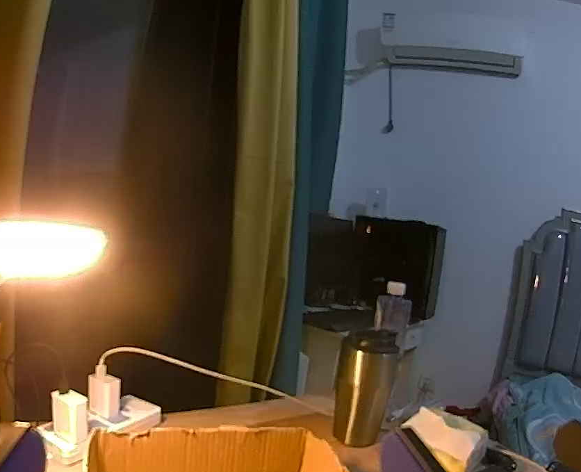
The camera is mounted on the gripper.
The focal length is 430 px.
Please report the distance between the lens and the spot at (390, 270). In cm, please. Roughly is fine.
Answer:
199 centimeters.
How distant is the power strip at (109, 415) from the lit desk lamp at (33, 248)? In cm, please. Roughly is fine.
Answer:
32 centimeters.
Give me the depth of the lit desk lamp at (33, 248). In cm, please. Roughly is fine.
Answer:
29 centimeters.
If you stretched a string from the spot at (402, 2) straight to the spot at (206, 362), how long would it be? In cm, please. Roughly is fine.
Answer:
229 centimeters.
What depth does the camera see the power strip at (109, 415) at? In cm, please. Roughly is fine.
Answer:
50 centimeters.
What is the distance between the camera and the spot at (402, 2)? In cm, please. Roughly is fine.
Answer:
223 centimeters.
does the spot at (206, 362) exceed 300 centimeters in distance from the camera
Answer:
No.
